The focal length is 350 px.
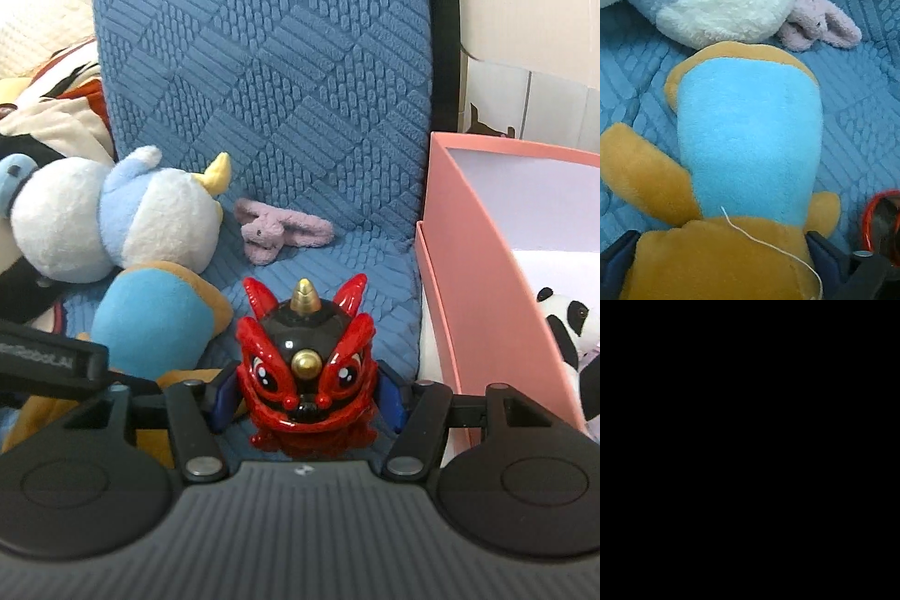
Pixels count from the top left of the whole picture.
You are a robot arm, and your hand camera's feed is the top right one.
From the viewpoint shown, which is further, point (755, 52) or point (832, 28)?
point (832, 28)

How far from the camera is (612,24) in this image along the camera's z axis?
227 mm

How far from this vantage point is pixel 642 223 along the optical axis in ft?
0.618

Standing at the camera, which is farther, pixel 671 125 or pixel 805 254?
pixel 671 125

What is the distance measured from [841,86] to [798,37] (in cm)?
6.2

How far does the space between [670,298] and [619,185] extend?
0.064 m

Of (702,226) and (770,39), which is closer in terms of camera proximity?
(702,226)

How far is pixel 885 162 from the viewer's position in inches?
11.75

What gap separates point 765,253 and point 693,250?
0.025 m

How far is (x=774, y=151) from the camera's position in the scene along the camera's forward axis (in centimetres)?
13.8

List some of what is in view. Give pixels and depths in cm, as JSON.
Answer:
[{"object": "small purple bunny", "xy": [819, 21], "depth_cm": 27.5}]

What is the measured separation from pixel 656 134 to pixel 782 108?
10.1cm

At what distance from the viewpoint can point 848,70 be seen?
0.321 metres

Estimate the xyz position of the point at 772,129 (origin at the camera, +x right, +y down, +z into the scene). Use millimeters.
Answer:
(9, -8, 140)

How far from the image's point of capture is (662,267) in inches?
4.37

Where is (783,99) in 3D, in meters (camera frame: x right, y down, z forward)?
(0.014, -0.021, 0.146)

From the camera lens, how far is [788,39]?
28.6 centimetres

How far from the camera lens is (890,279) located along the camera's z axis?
0.084m
